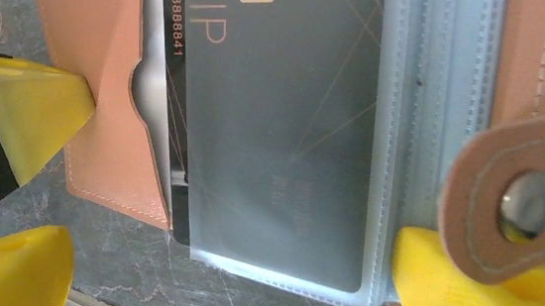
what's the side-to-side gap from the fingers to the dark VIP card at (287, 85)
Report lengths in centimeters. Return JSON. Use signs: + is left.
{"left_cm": -1.3}
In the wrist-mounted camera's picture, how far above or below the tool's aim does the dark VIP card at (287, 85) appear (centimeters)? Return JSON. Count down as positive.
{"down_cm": -3.6}
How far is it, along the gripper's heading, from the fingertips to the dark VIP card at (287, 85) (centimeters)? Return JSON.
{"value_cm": 1.4}
